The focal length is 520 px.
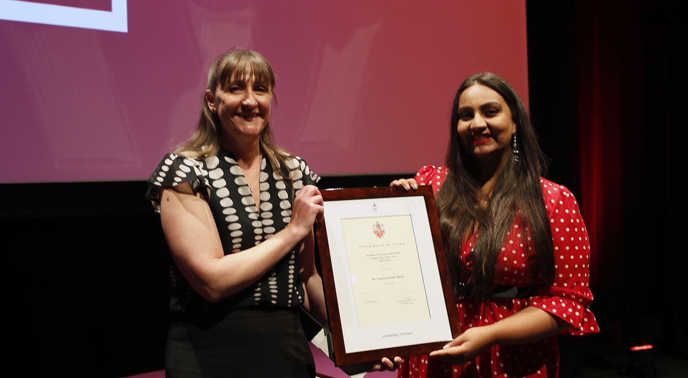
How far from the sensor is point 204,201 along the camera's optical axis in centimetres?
119

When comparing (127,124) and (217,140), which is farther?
(127,124)

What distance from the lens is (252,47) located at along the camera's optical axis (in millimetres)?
2420

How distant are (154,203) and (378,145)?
1.68m

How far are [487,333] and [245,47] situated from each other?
1684mm

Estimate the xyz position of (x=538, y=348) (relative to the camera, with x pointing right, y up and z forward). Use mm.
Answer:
(536, -440, 1438)

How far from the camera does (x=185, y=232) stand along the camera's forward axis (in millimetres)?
1146

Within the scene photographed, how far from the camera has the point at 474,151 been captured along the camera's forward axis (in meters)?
1.47

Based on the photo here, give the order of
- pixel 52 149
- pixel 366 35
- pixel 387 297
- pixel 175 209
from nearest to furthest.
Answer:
pixel 175 209, pixel 387 297, pixel 52 149, pixel 366 35

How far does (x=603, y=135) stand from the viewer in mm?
3953

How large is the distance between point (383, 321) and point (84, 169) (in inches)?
58.4

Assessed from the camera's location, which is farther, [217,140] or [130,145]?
[130,145]

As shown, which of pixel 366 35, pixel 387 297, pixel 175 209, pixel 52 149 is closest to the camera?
pixel 175 209

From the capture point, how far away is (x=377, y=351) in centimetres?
130

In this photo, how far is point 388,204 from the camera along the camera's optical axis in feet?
4.81

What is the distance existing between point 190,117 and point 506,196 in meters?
1.46

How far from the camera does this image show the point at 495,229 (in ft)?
4.57

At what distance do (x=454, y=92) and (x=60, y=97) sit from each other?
6.45ft

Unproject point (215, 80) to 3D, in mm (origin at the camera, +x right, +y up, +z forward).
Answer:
(-314, 266, 1277)

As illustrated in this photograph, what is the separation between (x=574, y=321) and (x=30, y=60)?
2090 mm

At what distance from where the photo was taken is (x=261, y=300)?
47.8 inches

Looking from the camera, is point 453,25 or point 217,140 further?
point 453,25

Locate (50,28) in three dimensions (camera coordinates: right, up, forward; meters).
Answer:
(-1.14, 0.63, 2.04)
